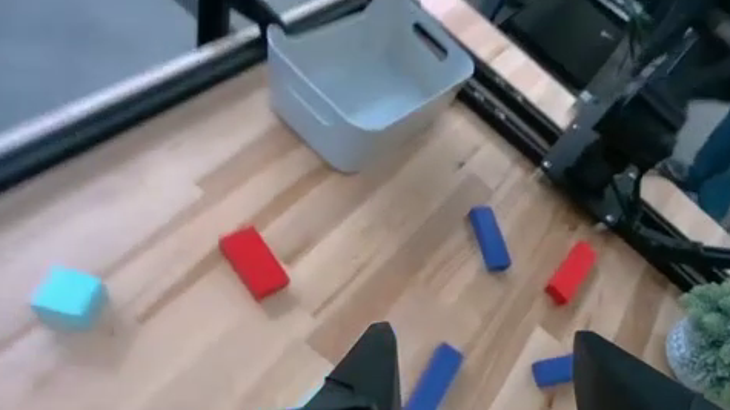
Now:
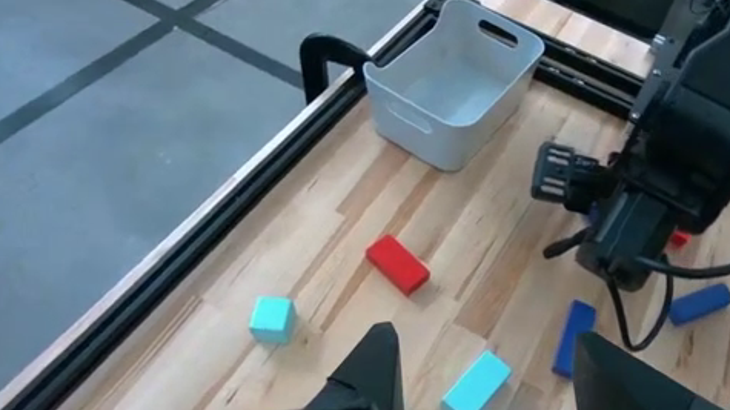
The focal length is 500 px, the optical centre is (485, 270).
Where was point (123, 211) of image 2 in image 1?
out of view
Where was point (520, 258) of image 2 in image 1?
[397, 283]
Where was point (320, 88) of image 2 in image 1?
[216, 33]
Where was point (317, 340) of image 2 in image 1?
[127, 333]
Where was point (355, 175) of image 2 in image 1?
[230, 149]
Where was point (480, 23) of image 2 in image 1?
[414, 25]
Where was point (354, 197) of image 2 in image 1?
[221, 173]
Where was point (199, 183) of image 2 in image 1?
[47, 96]
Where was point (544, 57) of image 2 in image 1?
[473, 80]
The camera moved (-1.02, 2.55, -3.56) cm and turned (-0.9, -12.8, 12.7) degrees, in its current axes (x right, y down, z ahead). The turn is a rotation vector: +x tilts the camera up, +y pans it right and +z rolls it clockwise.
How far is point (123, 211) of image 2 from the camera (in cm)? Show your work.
Match in image 1: out of view, so can't triangulate
Depth by eye ~ 140.5 cm
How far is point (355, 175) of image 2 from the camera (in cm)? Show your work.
Match in image 1: (230, 149)
Lens distortion: small
Corrected for the turn = (230, 149) rotated by (0.9, 12.8, -12.7) degrees = (338, 194)
Parallax in y = 194 - 175 = 19 px
Pixels from centre = 194 - 270 = -76 px
Depth = (focal length * move down - pixels from centre * move ahead) / parallax = (500 * 2.55 - (-76) * (-3.56)) / 19 = (1275 - 270.56) / 19 = 1004.44 / 19 = 52.9 cm
